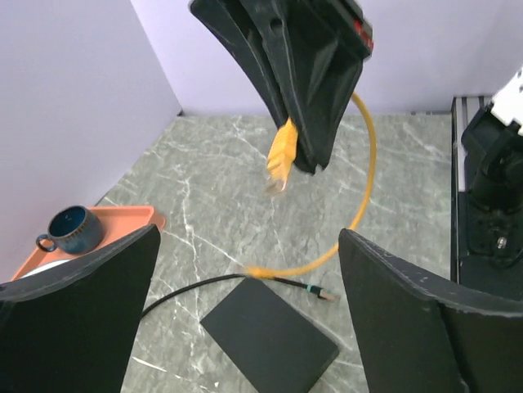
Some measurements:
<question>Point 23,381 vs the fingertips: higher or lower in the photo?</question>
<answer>In the photo, point 23,381 appears lower than the fingertips.</answer>
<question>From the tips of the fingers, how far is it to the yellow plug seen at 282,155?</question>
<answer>0.045 meters from the fingertips.</answer>
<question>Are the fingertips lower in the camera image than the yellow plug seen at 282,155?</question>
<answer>Yes.</answer>
